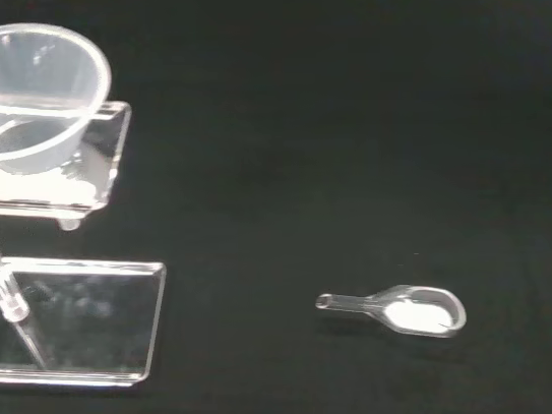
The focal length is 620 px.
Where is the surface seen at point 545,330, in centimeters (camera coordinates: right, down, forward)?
(20.2, 9.2, 46.7)

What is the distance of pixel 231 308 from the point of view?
46.6cm

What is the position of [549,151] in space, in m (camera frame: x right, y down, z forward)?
(0.260, -0.053, 0.591)

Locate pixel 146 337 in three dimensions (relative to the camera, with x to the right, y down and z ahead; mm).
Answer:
(-92, 93, 447)

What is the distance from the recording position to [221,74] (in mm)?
642

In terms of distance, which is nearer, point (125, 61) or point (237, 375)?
point (237, 375)

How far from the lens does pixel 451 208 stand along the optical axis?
1.771ft

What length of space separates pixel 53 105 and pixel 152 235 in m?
0.200

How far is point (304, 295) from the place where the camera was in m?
0.476

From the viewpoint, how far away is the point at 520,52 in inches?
26.17

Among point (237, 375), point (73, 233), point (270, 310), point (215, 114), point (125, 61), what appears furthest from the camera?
point (125, 61)

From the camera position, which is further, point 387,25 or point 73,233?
point 387,25

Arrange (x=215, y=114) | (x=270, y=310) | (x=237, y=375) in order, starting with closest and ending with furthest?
(x=237, y=375), (x=270, y=310), (x=215, y=114)

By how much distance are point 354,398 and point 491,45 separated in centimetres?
41.9

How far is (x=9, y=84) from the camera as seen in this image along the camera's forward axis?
0.321 m

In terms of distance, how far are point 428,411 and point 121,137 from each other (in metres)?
0.272

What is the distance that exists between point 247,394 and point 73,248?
7.20 inches

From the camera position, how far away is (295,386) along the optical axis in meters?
0.429

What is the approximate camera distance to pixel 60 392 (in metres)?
0.420

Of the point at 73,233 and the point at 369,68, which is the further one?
the point at 369,68

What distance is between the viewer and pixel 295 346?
0.448 meters

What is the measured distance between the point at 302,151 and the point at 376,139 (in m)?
0.074

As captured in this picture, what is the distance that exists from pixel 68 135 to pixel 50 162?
2.5cm
